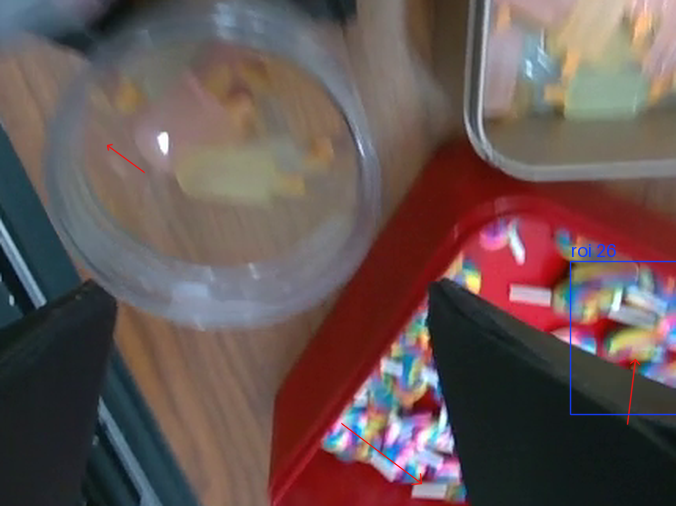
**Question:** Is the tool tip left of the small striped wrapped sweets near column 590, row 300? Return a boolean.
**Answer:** true

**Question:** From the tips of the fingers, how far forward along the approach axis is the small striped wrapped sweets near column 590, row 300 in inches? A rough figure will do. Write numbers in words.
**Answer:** two inches

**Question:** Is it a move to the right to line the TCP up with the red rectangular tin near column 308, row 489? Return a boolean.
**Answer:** true

